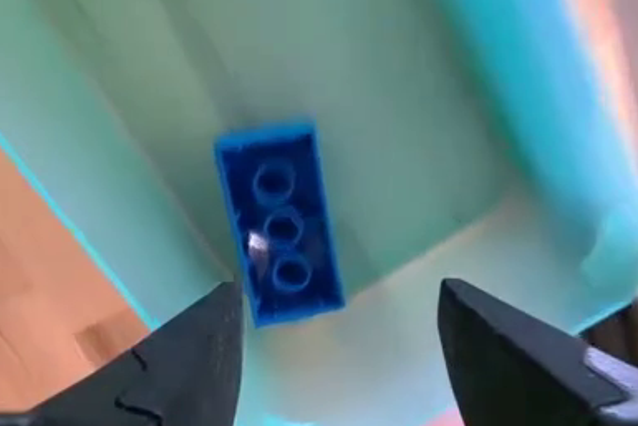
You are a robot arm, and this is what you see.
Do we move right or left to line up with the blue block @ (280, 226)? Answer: Left
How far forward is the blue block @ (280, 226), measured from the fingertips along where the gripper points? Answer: About 7.3cm
